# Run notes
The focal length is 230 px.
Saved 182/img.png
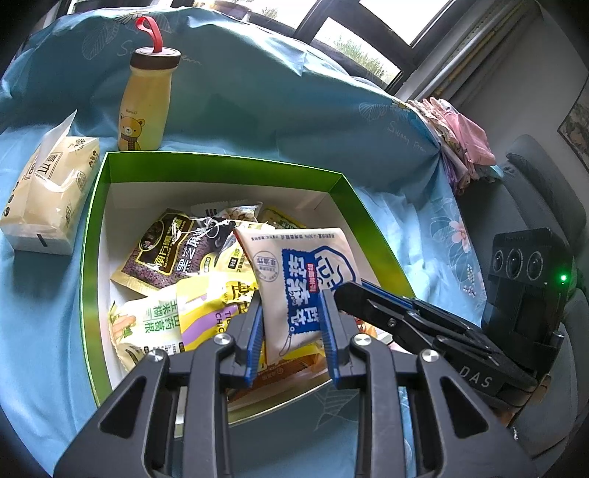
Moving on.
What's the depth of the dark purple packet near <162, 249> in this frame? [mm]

161 millimeters.

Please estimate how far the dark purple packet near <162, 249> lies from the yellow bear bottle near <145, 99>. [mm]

179 millimeters.

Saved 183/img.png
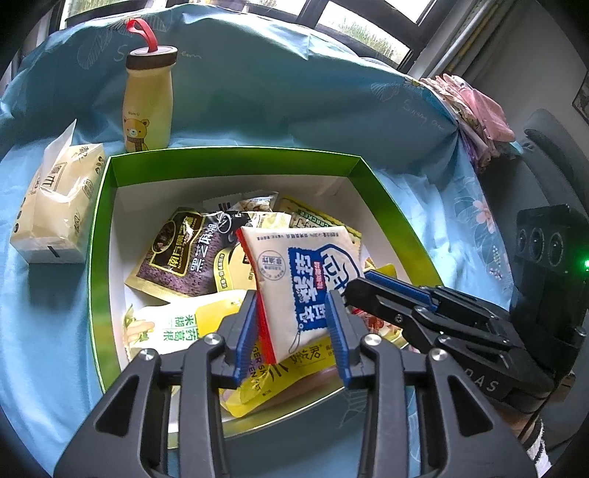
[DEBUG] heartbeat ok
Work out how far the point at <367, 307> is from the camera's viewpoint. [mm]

126 millimeters.

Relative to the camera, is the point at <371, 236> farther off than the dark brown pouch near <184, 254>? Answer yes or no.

Yes.

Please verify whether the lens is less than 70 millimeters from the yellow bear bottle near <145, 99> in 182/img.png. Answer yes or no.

No.

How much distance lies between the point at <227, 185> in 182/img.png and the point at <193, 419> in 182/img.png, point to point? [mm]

211 millimeters.

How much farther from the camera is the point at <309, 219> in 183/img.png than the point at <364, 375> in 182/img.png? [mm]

171 millimeters.

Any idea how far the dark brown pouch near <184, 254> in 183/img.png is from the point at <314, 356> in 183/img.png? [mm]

121 millimeters.

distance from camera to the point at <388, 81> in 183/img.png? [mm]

360 millimeters.

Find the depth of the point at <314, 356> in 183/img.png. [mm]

132 millimeters.

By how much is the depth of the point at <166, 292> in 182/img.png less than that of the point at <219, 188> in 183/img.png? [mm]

85 millimeters.

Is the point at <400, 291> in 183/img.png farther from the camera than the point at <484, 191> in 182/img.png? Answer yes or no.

No.

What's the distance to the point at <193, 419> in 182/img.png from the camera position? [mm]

41 millimeters.

